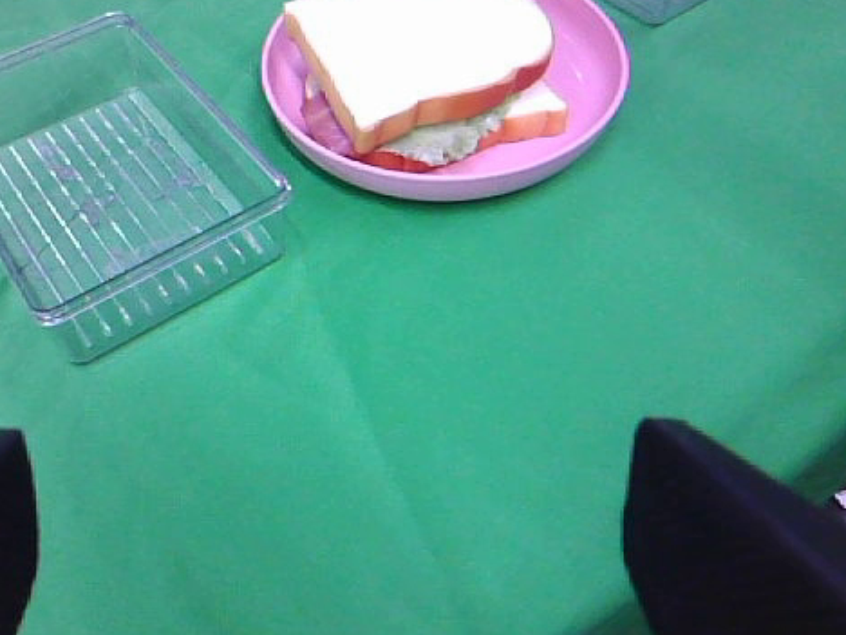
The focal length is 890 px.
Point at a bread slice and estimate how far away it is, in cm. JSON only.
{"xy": [425, 47], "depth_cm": 48.8}
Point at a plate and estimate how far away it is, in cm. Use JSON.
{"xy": [590, 60], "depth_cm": 53.4}
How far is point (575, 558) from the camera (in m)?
0.359
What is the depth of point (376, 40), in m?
0.493
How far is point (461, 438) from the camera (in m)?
0.395
